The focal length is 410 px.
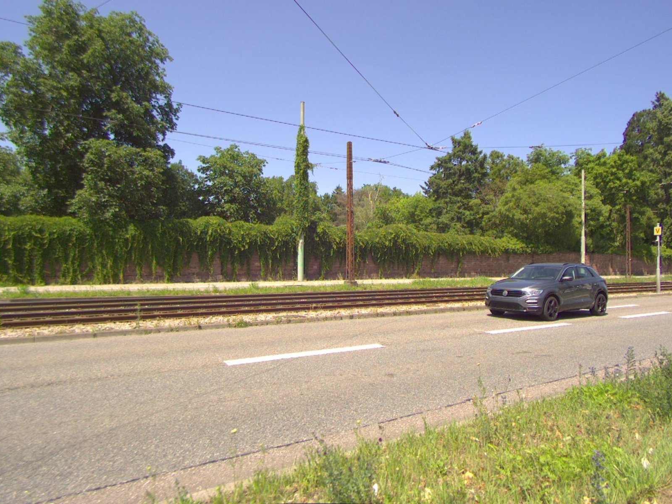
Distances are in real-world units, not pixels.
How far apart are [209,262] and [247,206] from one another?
17.0 feet

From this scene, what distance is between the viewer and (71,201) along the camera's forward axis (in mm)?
18270

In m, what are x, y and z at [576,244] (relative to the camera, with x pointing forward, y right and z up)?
(44.33, 25.25, 0.73)

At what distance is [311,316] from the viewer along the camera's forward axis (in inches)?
418

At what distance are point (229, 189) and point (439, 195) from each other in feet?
128

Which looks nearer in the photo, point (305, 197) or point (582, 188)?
point (305, 197)

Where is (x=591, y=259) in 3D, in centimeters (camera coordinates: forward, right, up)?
(4501, 2712, -75)

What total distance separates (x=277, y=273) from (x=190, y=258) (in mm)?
5113

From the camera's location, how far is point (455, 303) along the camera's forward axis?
13.6m

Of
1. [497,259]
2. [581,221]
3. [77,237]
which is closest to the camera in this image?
[77,237]

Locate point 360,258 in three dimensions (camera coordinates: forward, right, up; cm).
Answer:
(2783, 166, -41)

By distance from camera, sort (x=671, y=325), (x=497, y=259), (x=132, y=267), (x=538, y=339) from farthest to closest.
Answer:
(x=497, y=259)
(x=132, y=267)
(x=671, y=325)
(x=538, y=339)

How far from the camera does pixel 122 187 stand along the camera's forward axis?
19269mm

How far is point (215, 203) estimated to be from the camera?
26.2m

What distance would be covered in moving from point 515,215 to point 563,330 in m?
29.8

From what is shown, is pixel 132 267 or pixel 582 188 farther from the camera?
pixel 582 188

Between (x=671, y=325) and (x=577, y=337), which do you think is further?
(x=671, y=325)

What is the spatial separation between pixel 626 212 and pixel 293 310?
4754cm

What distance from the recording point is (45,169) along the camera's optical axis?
2096cm

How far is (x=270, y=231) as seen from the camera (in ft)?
78.2

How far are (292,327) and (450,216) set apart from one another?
1917 inches

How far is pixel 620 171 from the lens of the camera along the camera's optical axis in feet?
149

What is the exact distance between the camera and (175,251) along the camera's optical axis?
827 inches
